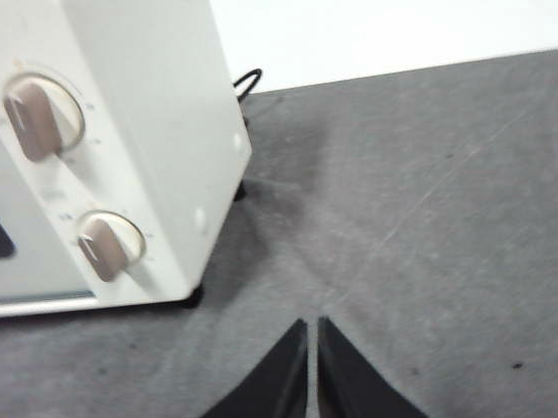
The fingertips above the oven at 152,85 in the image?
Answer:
no
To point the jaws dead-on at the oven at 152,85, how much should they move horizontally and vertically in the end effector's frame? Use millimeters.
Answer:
left 89 millimeters / up 52 millimeters
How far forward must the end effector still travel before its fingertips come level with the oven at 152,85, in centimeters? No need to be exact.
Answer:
16 centimeters
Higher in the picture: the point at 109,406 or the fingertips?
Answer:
the fingertips
